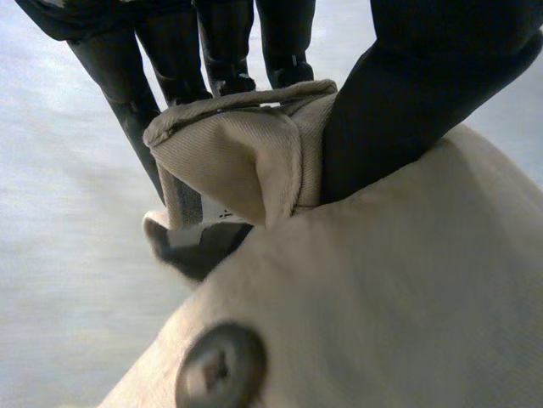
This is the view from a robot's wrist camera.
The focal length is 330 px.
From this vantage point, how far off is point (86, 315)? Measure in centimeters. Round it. 55 centimeters.
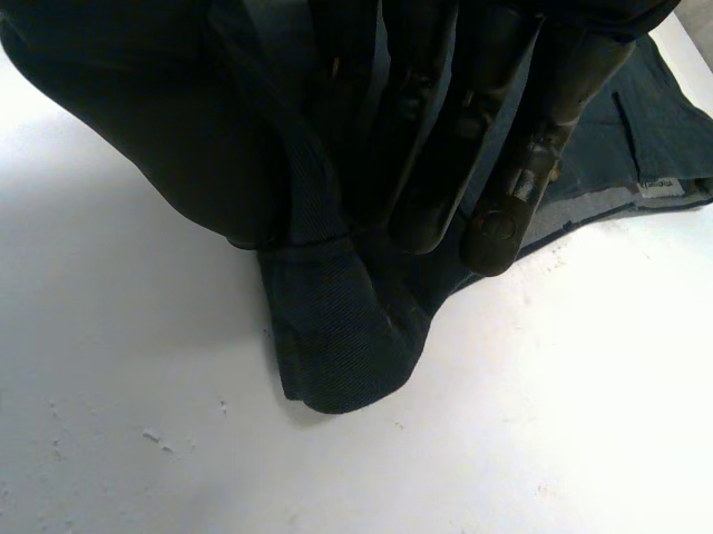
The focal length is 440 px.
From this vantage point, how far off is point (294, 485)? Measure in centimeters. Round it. 11 centimeters.
